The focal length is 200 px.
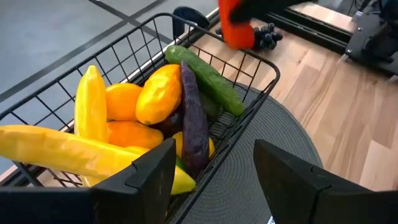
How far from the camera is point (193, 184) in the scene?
200 mm

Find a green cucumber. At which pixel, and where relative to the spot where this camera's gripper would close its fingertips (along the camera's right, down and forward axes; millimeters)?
(208, 81), offset (3, -69, 201)

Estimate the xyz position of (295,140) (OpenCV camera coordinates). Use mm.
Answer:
(167, 47, 352)

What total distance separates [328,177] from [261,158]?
3.2 centimetres

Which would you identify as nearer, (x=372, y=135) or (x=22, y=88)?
(x=372, y=135)

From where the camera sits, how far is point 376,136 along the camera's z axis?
1.193ft

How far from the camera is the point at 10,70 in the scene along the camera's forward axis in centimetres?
148.0

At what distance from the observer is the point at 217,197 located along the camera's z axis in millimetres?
296

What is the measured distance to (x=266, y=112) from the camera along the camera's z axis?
0.381m

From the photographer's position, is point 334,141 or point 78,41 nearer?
point 334,141

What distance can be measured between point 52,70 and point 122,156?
170.0 centimetres

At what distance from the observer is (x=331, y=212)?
0.054 meters

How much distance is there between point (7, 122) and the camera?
1.247 m

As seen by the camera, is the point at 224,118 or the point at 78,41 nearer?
the point at 224,118

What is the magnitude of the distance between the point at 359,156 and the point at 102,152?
0.398 metres

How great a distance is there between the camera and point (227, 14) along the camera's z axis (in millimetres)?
183

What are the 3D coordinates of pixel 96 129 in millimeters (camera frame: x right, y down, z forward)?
(-127, 19, 243)

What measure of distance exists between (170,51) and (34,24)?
2.132 m

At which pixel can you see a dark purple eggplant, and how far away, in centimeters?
(193, 118), 26.4 centimeters
